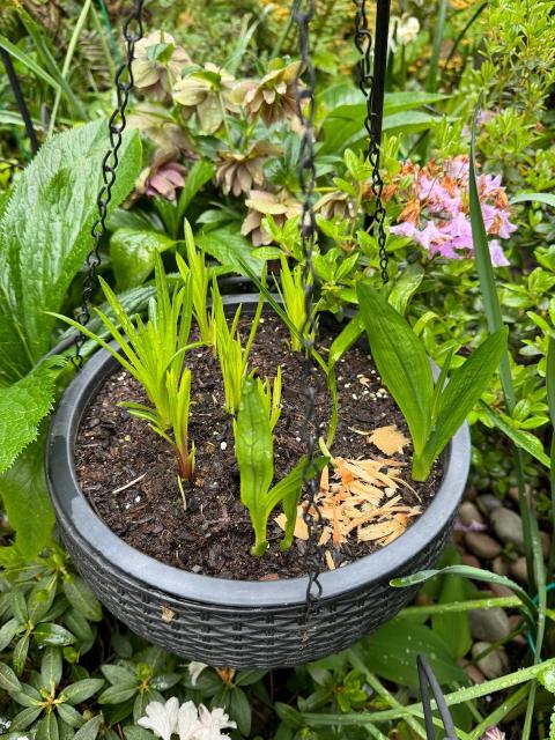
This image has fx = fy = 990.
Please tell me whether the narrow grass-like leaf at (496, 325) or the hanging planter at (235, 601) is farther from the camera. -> the narrow grass-like leaf
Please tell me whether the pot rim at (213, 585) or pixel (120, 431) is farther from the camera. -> pixel (120, 431)
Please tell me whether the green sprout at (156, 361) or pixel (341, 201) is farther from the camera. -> pixel (341, 201)
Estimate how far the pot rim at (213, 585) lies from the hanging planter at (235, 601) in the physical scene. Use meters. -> about 0.022 m
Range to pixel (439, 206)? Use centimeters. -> about 94.8 cm
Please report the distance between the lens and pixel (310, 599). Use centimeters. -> about 73.7 cm
